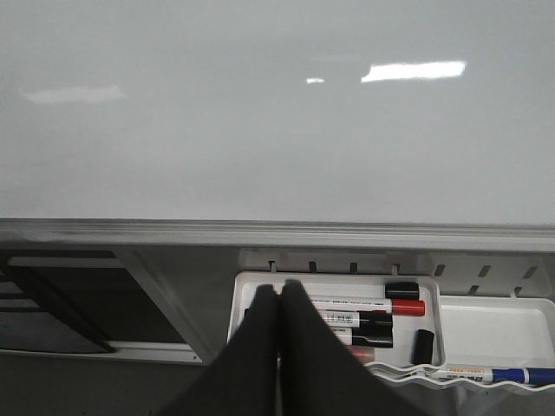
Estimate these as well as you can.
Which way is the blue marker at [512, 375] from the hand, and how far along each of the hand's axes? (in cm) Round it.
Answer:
About 22 cm right, 22 cm down and 21 cm forward.
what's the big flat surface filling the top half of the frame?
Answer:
It's a blank, glossy whiteboard with light reflecting off it.
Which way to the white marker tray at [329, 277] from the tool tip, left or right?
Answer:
Right, no doubt.
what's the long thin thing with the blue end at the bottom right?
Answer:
It's a blue marker.
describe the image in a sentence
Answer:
A dark gripper is in front of a blank whiteboard, with white trays holding red, black and blue markers below it.
